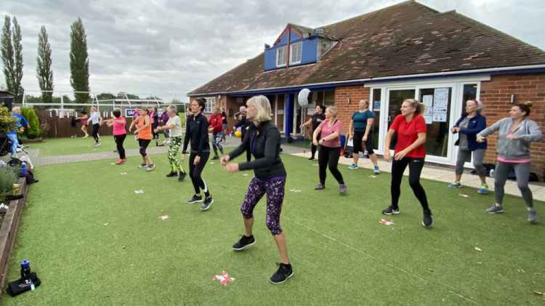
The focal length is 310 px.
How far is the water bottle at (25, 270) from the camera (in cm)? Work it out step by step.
Edge pixels: (25, 259), (26, 279)
Actual size ≈ 18.7 cm
Size in the image = √((26 − 25)² + (279 − 259)²) = 20 px
Depth = focal length × actual size ÷ size in the image = 310 × 18.7 ÷ 20 = 289.9 cm
